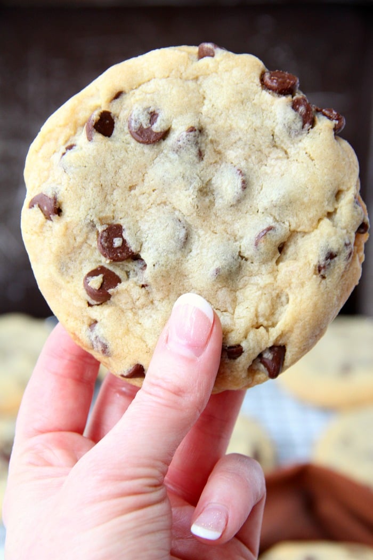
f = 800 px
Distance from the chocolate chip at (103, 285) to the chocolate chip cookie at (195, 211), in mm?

33 mm

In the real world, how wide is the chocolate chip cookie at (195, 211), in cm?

9.8 cm

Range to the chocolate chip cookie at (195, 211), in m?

0.228 m

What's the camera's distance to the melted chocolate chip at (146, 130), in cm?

22.6 cm

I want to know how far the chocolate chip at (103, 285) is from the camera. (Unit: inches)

8.9 in

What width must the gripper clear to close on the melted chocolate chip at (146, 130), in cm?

1.1 cm

